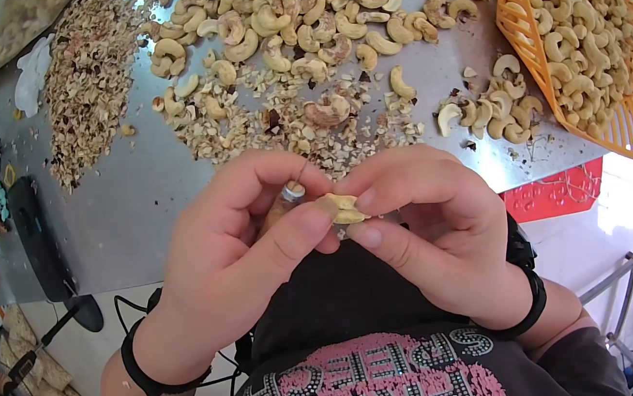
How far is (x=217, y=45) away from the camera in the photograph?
199 millimetres

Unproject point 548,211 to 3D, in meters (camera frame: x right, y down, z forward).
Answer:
(0.435, 0.027, 0.437)

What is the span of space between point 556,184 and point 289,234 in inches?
21.12

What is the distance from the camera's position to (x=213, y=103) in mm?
207

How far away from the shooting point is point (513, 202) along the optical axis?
1.424 feet

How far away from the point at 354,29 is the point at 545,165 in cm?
20.1

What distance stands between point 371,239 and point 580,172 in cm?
55.7

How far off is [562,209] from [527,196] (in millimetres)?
106

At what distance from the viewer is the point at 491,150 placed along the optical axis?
20.7cm

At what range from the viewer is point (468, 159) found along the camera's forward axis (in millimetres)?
211

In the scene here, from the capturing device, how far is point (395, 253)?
0.434ft

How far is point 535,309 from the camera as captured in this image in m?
0.17

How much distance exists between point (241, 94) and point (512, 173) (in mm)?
228

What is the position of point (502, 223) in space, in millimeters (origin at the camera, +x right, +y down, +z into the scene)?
(89, 13, 123)

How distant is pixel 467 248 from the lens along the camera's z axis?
0.420ft

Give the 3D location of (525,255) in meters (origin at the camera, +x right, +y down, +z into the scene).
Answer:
(0.173, 0.049, 0.201)

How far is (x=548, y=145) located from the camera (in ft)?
0.66
